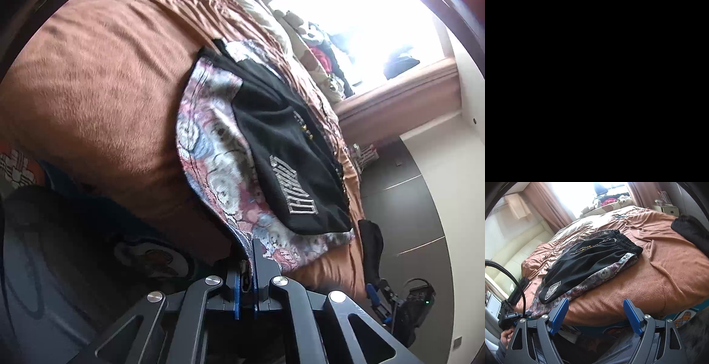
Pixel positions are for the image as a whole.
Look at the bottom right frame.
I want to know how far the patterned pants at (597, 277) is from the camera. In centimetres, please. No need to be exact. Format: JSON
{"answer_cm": 21}

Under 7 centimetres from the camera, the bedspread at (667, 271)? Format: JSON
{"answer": false}

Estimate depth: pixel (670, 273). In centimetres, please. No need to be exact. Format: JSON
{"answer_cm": 15}

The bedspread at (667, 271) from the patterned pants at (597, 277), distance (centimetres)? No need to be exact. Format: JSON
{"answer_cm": 16}

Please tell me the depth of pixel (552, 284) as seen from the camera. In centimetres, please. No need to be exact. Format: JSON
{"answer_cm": 32}

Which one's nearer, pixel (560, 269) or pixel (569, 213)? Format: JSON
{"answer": "pixel (560, 269)"}

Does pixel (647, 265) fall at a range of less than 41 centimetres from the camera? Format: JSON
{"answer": true}

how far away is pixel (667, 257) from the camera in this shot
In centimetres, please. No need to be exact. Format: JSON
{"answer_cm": 18}

